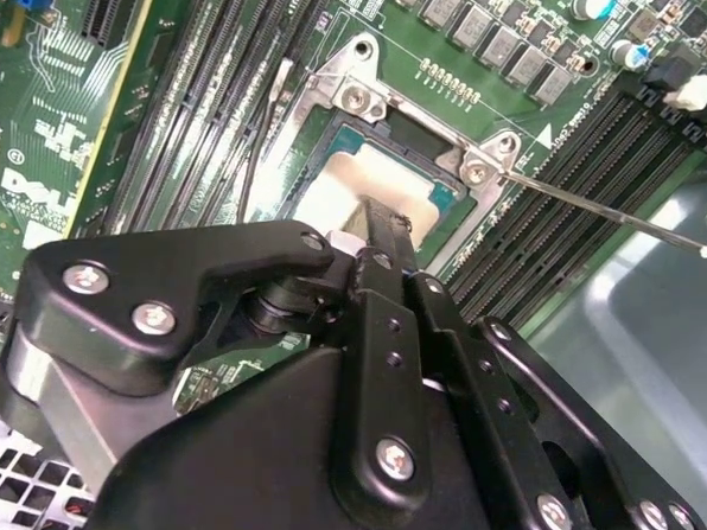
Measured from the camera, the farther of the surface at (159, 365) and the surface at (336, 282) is the surface at (336, 282).
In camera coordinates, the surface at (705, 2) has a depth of 13.7 cm.
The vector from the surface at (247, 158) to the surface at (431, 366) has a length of 9.5 cm.
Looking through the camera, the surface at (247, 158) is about 15.6 cm away.
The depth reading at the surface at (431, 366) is 10.3 cm.
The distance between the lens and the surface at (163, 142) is 15.1 cm.
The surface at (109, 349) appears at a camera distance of 6.2 cm.
